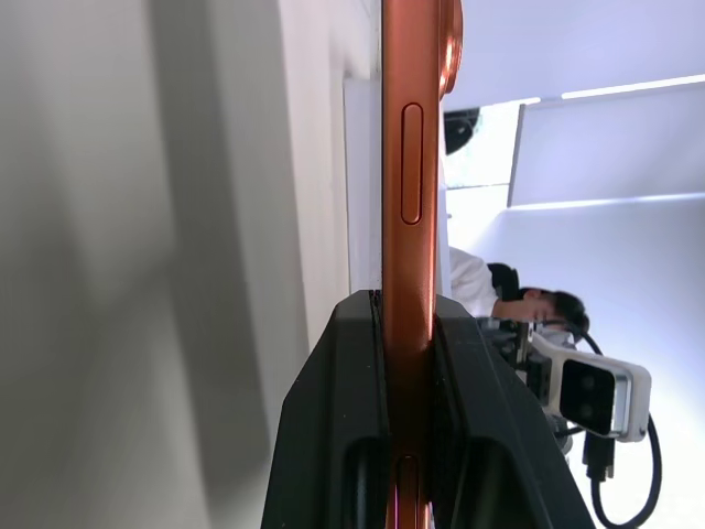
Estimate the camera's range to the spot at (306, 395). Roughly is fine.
~7 centimeters
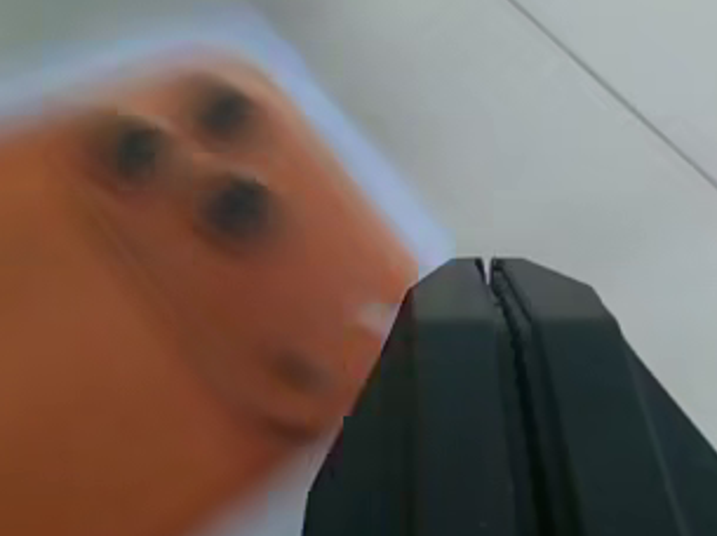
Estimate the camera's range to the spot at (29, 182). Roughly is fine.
~19 centimeters
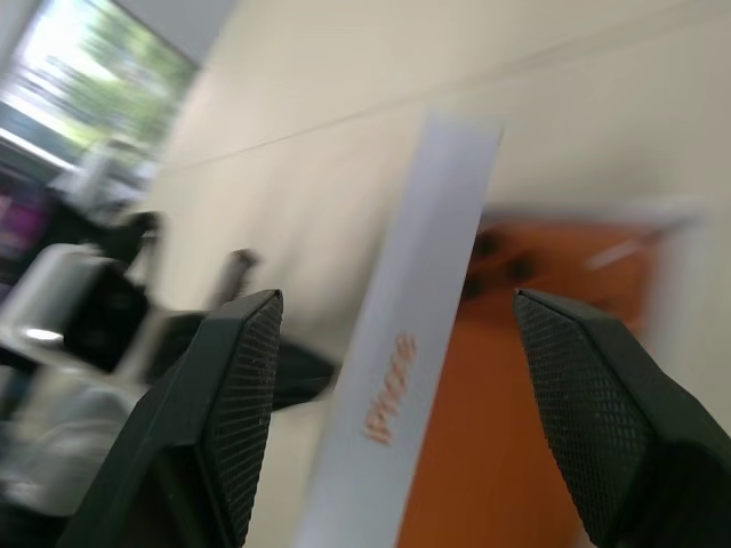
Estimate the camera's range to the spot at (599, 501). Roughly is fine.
~7 centimeters
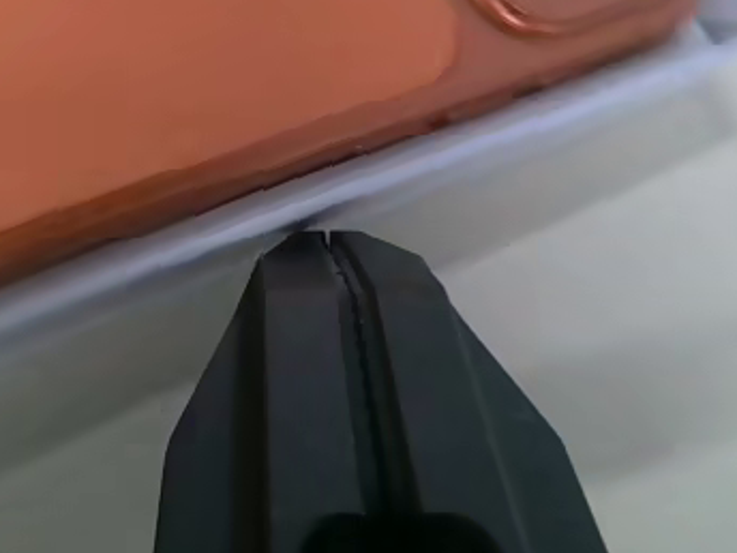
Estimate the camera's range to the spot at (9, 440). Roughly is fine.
~9 centimeters
